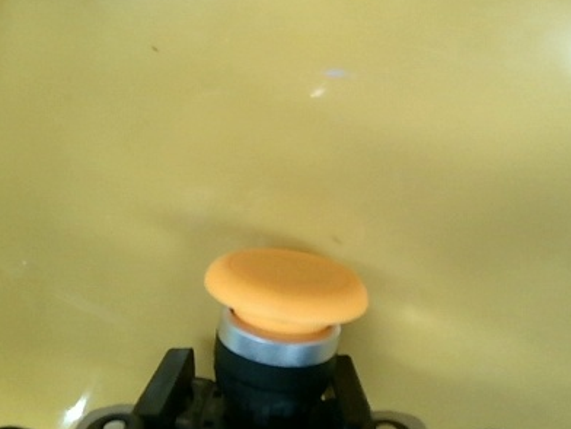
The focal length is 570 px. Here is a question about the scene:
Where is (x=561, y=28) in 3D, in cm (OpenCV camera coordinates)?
(7.3, -4.9, 14.4)

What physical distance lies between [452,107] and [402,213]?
3.4 centimetres

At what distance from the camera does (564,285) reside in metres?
0.167

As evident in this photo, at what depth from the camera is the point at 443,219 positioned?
164mm

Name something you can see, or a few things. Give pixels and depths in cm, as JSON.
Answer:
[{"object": "orange-yellow button", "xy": [284, 324], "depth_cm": 13.4}]

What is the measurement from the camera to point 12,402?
0.200 m

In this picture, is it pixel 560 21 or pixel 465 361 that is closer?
pixel 560 21

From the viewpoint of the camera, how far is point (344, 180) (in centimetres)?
16.4

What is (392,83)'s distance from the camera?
0.154 m

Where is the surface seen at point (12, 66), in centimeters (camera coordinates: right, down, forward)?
(-8.1, -4.4, 16.6)

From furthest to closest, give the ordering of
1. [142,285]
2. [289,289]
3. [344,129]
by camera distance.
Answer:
1. [142,285]
2. [344,129]
3. [289,289]

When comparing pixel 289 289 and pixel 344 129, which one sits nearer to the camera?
pixel 289 289

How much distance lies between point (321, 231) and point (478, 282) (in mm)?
50

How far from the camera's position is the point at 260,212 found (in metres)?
0.170

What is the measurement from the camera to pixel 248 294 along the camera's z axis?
13.5 cm

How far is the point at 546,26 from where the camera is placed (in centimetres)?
14.5

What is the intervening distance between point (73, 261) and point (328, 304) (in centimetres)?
9.1
